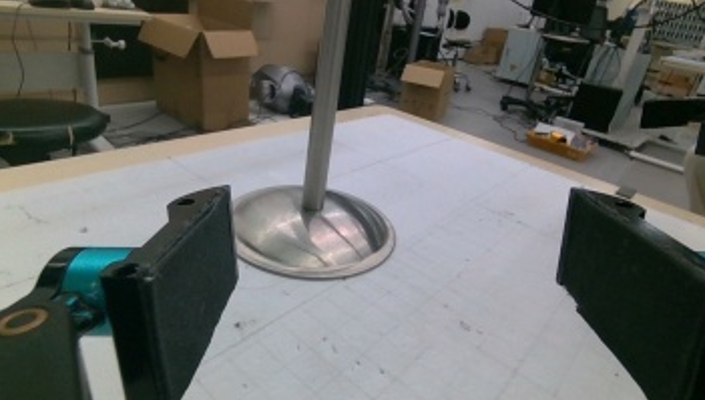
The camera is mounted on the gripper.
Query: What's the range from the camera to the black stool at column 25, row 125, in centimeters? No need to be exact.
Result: 97 centimeters
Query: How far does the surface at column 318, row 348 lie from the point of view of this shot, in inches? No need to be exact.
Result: 10 inches
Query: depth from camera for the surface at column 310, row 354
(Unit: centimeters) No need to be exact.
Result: 25 centimeters
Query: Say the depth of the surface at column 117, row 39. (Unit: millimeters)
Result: 2229 millimeters
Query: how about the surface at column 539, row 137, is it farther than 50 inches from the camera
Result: yep
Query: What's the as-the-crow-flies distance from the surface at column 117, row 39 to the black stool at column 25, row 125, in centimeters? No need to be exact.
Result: 151 centimeters
